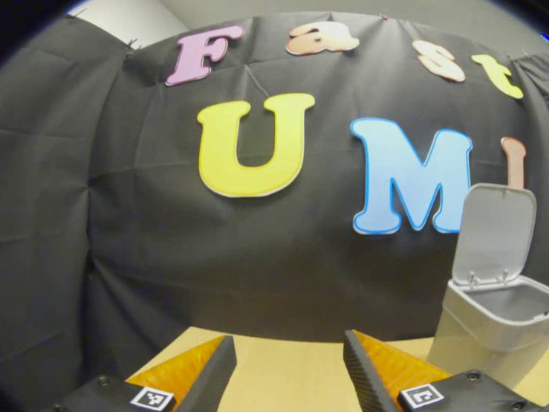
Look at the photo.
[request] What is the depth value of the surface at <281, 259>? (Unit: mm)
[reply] 605 mm.
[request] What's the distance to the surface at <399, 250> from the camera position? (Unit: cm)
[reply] 54.8 cm.
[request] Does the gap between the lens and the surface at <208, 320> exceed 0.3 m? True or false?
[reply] True.
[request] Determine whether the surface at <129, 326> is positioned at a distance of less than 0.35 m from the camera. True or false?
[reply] False.
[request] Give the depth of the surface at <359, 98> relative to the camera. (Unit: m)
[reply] 0.582 m.
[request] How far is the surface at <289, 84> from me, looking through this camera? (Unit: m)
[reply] 0.631 m.
